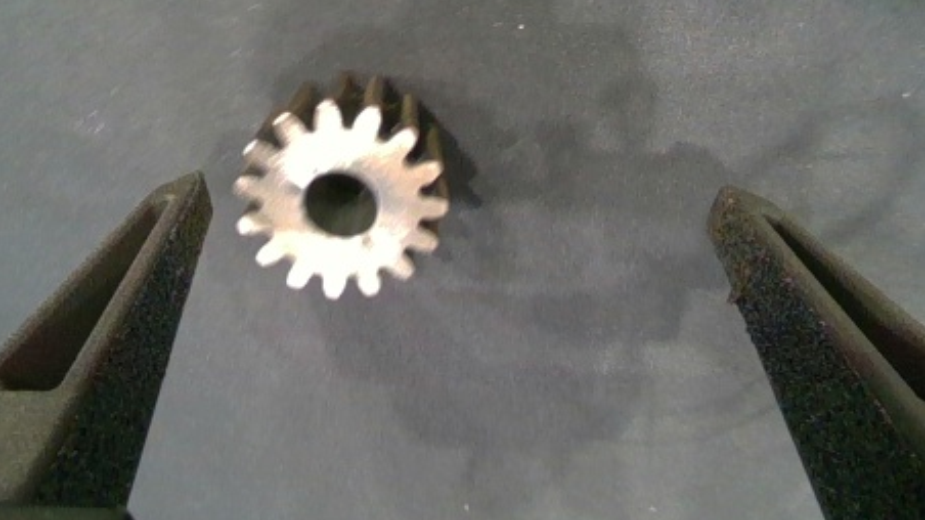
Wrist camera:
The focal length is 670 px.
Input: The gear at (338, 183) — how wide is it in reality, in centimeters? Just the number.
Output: 4
